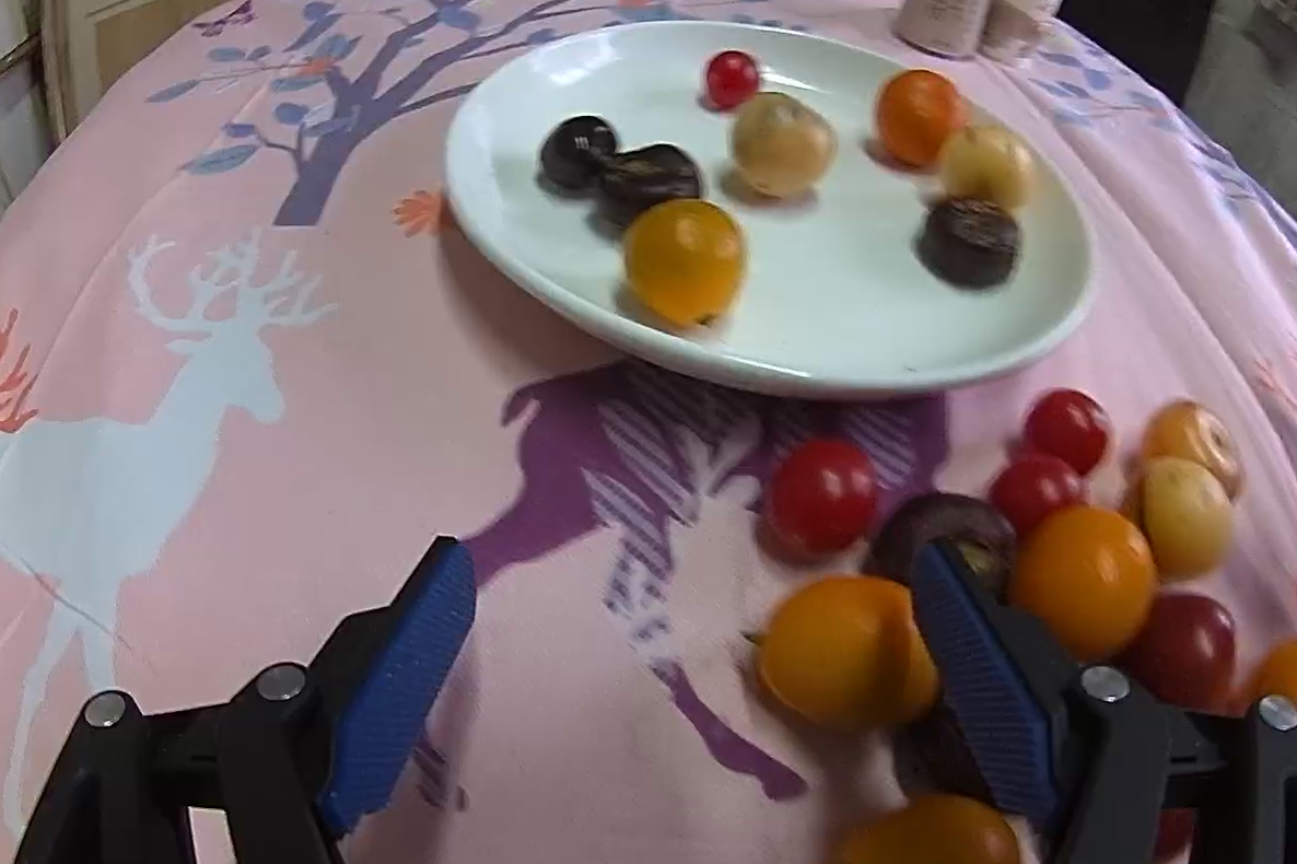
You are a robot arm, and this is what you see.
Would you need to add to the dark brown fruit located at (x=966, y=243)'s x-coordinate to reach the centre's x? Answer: no
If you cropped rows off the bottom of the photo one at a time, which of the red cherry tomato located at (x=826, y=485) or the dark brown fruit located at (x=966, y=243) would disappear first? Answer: the red cherry tomato
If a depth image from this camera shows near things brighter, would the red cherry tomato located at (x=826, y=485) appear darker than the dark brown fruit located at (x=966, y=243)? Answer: no
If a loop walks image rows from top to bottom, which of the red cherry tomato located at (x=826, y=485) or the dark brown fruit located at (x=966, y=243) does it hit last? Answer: the red cherry tomato
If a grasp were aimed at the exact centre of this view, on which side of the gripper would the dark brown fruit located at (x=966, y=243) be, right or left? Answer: right
